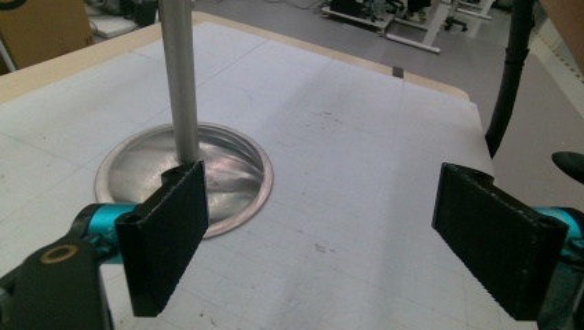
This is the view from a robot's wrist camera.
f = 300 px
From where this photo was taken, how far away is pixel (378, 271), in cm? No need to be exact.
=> Roughly 23 cm from the viewpoint.
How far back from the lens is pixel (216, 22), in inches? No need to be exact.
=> Looks like 23 in.
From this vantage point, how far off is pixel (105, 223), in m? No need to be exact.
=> It's 0.08 m away.
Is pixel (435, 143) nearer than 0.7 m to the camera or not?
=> yep
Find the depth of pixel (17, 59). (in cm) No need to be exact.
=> About 133 cm from the camera.
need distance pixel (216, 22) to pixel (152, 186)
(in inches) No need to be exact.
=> Somewhere around 18 in.
